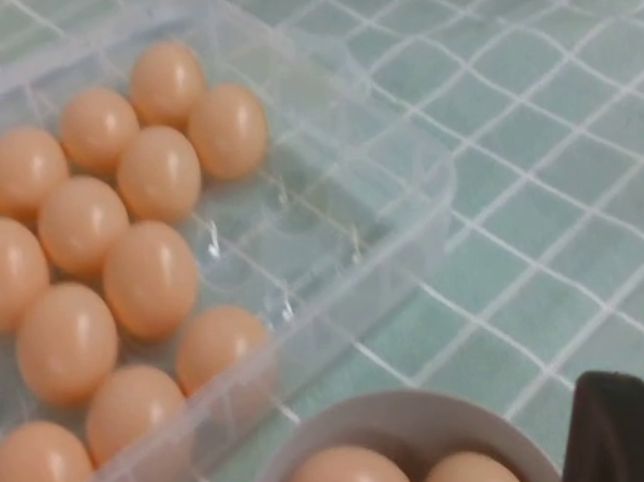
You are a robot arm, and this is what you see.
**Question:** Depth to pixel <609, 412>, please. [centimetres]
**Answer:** About 10.1cm.

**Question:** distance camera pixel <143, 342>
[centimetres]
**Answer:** About 42.2cm.

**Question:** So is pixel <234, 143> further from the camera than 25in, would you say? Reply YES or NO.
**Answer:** NO.

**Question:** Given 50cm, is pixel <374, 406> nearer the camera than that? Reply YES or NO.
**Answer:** YES.

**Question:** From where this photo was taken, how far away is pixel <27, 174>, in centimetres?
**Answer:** About 45.8cm.

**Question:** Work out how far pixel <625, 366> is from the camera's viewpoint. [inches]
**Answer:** About 16.0in.

